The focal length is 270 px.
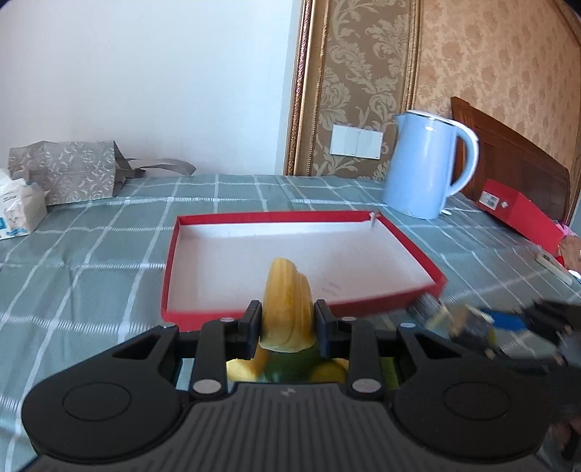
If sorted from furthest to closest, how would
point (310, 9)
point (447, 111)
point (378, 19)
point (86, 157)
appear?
point (447, 111), point (378, 19), point (310, 9), point (86, 157)

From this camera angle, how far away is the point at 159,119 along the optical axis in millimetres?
683

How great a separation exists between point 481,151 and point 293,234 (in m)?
0.968

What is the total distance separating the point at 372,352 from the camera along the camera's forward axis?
0.076 metres

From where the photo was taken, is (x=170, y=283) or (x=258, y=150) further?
(x=258, y=150)

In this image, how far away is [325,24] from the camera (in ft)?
1.870

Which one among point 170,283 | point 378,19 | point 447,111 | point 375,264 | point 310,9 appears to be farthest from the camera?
point 447,111

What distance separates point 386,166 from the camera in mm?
846

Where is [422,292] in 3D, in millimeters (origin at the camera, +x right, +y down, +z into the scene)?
(154, 58, 279)

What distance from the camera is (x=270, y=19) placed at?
60.7 centimetres

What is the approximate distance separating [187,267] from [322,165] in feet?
1.932

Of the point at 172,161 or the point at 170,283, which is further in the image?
the point at 172,161

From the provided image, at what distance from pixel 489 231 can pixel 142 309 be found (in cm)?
74.9

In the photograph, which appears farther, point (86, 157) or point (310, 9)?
point (310, 9)

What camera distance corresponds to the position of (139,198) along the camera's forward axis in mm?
476

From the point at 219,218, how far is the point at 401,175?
0.413m

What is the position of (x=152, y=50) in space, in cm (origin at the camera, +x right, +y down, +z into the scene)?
(-39.1, -55.6, 57.1)

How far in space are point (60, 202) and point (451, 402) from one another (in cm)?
63.3

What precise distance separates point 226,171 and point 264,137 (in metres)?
0.158

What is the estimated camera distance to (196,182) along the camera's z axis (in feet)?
1.939

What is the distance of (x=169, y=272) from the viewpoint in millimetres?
263

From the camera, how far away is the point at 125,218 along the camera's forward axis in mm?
410

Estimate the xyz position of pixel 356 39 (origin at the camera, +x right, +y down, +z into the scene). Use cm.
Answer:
(20.3, -59.4, 61.5)
